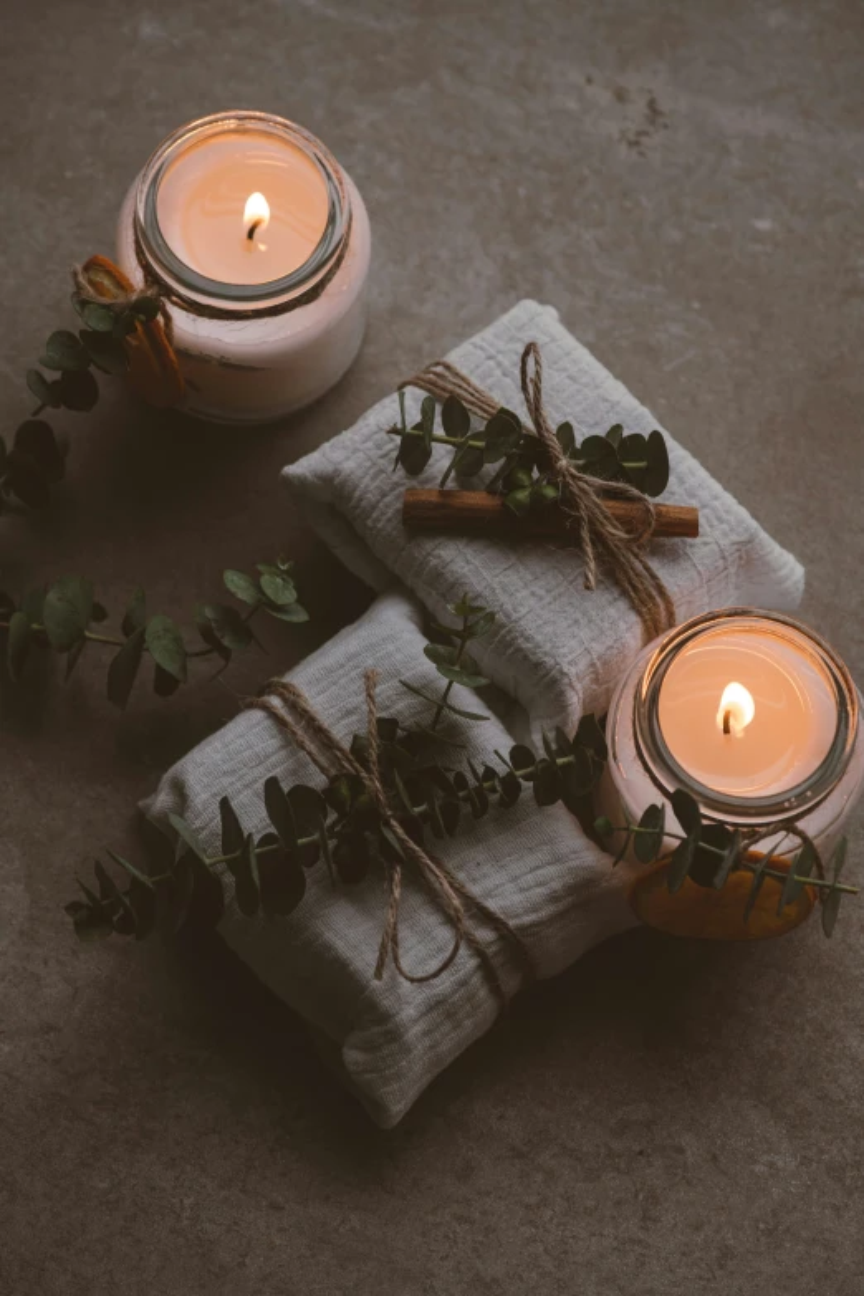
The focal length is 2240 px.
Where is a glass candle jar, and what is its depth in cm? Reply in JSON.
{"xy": [250, 260], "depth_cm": 66.7}
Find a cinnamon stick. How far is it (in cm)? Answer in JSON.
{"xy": [532, 523], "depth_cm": 64.2}
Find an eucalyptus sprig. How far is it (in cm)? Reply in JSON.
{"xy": [325, 831], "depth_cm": 61.5}
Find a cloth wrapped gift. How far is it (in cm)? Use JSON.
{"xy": [351, 917], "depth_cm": 63.2}
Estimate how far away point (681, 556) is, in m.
0.649
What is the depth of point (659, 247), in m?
0.731
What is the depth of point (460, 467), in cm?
64.0
